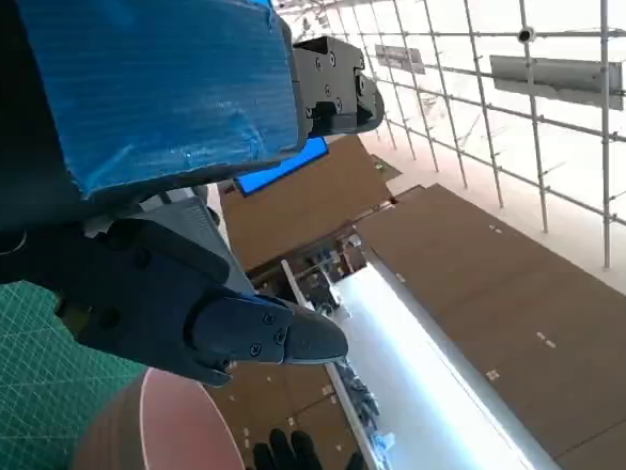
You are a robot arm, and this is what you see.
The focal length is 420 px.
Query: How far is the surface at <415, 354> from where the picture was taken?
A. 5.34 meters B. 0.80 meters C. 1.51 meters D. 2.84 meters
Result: D
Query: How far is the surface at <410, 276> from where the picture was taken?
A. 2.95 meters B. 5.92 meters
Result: A
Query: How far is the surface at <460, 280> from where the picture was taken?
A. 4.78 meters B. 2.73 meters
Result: B
